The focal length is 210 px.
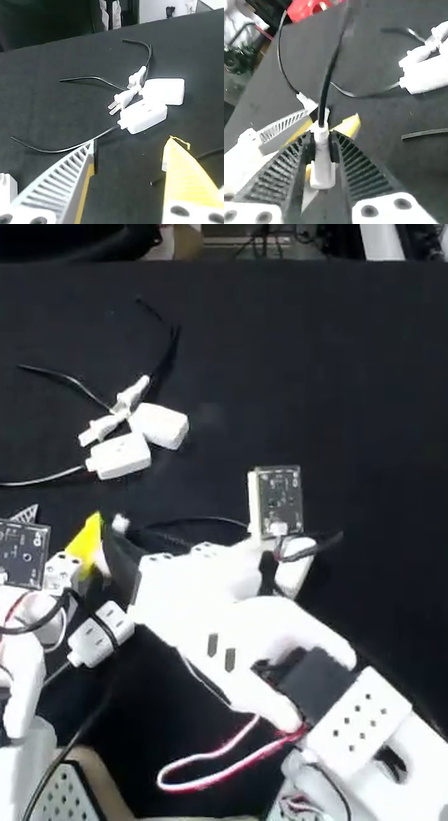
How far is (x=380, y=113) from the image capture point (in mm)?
274

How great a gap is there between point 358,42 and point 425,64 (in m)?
0.170

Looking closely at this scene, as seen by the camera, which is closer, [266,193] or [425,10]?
[266,193]

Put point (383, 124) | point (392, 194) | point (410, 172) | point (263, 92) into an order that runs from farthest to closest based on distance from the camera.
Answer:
point (263, 92) > point (383, 124) > point (410, 172) > point (392, 194)

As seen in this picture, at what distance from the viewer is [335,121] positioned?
0.321 m

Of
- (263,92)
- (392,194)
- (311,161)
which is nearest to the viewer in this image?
(392,194)

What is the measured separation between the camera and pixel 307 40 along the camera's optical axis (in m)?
0.526

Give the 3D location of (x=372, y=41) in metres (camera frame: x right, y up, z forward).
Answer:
(0.062, 0.119, 0.356)

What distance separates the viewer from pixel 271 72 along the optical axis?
58.4 cm

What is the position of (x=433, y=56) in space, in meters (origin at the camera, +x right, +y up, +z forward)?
(0.119, 0.068, 0.259)

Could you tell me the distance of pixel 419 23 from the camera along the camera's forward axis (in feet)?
1.000

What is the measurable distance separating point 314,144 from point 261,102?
17.65 inches

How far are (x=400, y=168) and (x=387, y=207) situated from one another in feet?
0.513

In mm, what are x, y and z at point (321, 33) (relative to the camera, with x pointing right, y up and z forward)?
(-34, 183, 495)

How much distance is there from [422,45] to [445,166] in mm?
164

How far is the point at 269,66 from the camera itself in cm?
61.5

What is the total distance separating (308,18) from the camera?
0.590m

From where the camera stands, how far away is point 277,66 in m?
0.578

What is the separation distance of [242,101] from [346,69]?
39.5 centimetres

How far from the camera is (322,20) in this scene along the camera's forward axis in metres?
0.525

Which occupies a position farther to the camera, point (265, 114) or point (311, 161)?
point (265, 114)

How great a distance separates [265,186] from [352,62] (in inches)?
12.04
